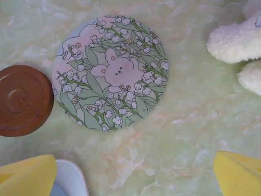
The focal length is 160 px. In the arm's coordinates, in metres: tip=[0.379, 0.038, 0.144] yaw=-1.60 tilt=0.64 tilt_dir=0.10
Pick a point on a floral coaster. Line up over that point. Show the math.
Floral coaster: pixel (110, 71)
Where the gripper would land: (143, 143)
Error right in the picture ≈ -0.046 m
Error up in the picture ≈ 0.105 m
Picture right, in the arm's axes = (cos(yaw), sin(yaw)) = (cos(-1.60), sin(-1.60)) = (-0.029, -1.000)
Picture up, in the arm's axes = (-sin(yaw), cos(yaw)) = (1.000, -0.029)
Move = error right · picture right + error up · picture up = -0.046 · (-0.029, -1.000) + 0.105 · (1.000, -0.029) = (0.106, 0.043) m
Target = tip + move = (0.379, 0.038) + (0.106, 0.043) = (0.485, 0.081) m
Distance to move = √(0.106² + 0.043²) = 0.114 m
Lined up already (within 0.02 m)? 0.114 ≥ 0.02, so no
